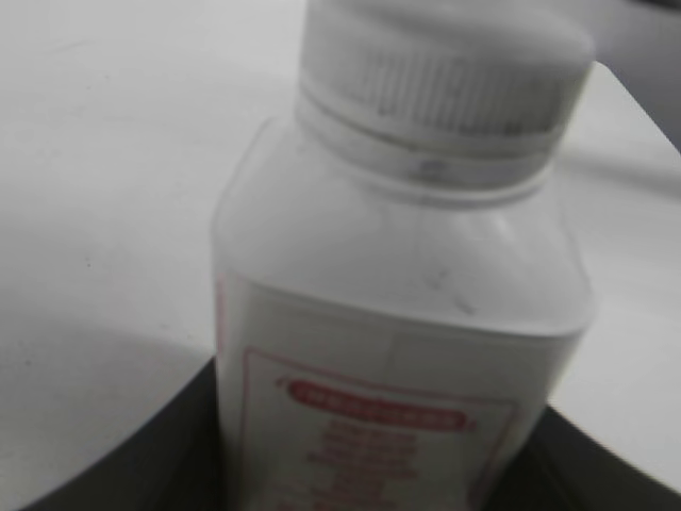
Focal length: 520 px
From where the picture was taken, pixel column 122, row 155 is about 245 mm away.
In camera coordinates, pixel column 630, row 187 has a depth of 332 mm.
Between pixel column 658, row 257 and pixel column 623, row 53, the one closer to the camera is pixel column 658, row 257.
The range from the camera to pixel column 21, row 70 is 288 mm.
